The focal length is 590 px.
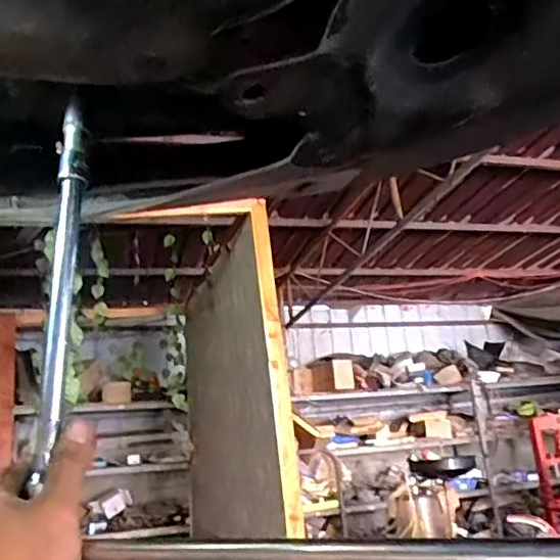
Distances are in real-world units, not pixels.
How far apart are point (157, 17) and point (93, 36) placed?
38mm

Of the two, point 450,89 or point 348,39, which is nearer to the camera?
point 348,39

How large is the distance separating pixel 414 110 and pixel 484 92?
0.151 ft

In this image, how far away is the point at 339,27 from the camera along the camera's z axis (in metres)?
0.276

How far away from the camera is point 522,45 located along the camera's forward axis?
1.079 ft

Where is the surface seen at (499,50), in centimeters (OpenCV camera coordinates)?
(12.2, -12.8, 32.8)

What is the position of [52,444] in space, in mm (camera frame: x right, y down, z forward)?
(-138, 100, 357)

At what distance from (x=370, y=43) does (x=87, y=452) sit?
28.3 cm

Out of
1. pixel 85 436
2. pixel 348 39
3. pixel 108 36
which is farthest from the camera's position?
pixel 85 436

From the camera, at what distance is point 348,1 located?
0.866 feet

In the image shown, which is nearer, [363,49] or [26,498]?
[363,49]

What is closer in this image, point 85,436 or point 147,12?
point 147,12

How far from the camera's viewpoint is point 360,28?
281 mm

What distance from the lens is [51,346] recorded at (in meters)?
0.383

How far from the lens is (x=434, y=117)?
0.359 metres

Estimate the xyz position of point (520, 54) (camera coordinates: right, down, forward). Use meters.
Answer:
(0.137, -0.128, 0.335)

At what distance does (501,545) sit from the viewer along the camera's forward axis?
0.234 metres

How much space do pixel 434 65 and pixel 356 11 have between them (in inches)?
2.93

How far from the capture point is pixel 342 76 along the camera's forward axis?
306 millimetres

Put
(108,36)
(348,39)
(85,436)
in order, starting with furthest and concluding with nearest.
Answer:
(85,436)
(108,36)
(348,39)

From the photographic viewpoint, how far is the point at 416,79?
13.01 inches

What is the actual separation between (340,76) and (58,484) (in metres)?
0.276

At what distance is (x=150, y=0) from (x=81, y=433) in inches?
10.06
